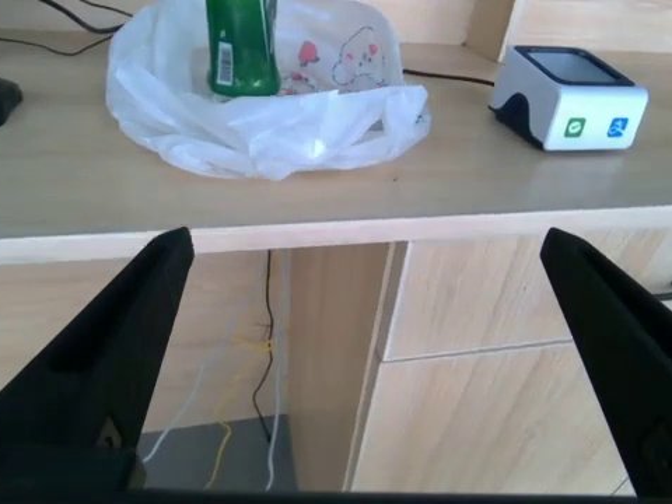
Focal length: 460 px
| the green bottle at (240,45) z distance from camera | 15.8 in |
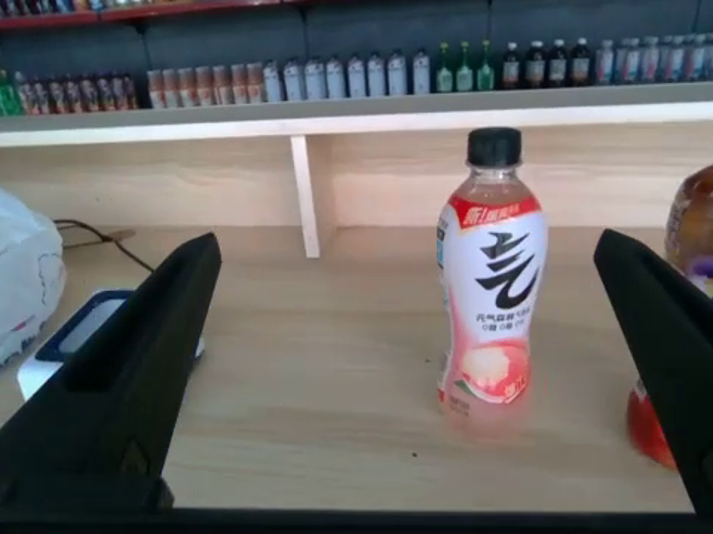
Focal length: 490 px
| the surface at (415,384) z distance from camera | 14.7 in |
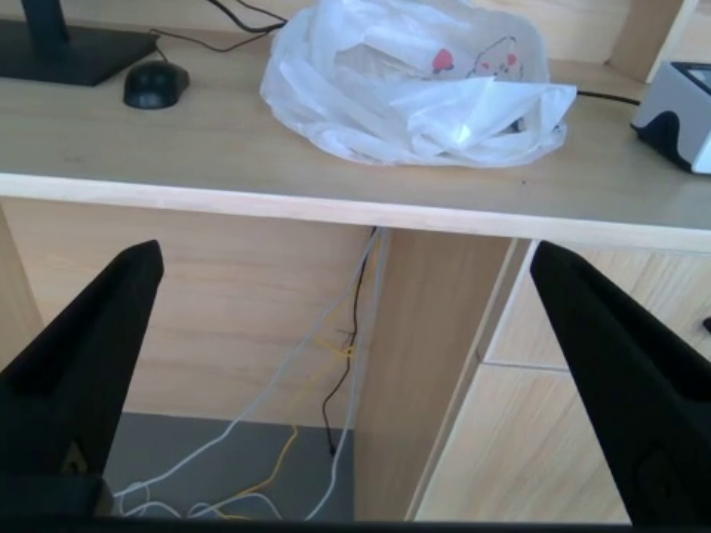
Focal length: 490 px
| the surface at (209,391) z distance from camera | 47.5 in |
